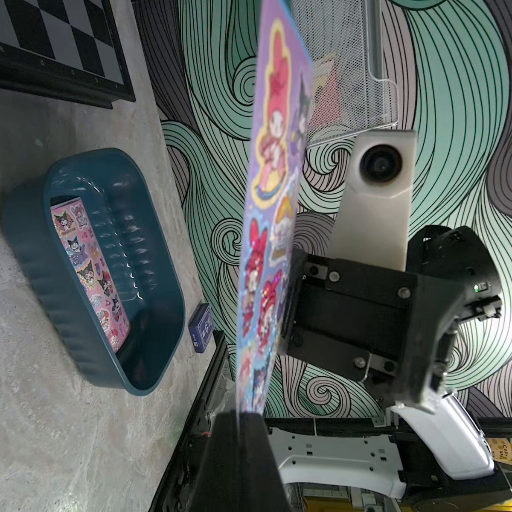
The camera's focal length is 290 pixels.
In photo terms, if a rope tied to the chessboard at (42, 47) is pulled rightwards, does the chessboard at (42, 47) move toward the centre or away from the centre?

Toward the centre

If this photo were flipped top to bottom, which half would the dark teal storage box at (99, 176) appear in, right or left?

Left

